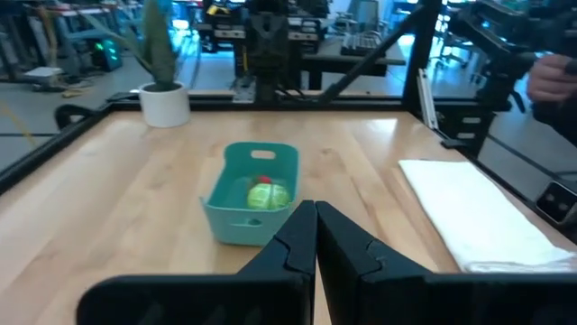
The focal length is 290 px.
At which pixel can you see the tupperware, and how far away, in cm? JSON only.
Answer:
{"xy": [251, 193], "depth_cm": 34.7}

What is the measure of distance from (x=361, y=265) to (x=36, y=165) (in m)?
0.57

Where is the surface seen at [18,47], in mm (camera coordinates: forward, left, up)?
(3147, 2960, 1281)

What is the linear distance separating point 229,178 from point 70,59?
13.148 ft

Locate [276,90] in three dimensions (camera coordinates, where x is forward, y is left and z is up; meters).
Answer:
(0.702, 0.035, 0.179)

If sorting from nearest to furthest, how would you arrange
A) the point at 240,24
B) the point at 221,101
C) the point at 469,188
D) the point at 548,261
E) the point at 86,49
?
1. the point at 548,261
2. the point at 469,188
3. the point at 240,24
4. the point at 221,101
5. the point at 86,49

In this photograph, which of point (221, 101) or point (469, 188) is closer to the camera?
point (469, 188)

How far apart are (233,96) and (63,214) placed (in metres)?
0.46

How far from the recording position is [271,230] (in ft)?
0.99

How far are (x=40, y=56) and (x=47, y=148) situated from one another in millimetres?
3921

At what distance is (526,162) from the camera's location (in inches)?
86.78

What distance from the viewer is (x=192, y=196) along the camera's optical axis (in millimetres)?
403

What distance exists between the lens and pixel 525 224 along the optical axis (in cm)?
35.0

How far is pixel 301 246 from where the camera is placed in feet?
0.23

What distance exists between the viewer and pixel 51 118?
2.64 m

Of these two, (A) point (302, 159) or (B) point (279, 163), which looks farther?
(A) point (302, 159)

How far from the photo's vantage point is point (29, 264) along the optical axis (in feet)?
0.96

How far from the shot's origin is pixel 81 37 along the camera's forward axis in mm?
3412
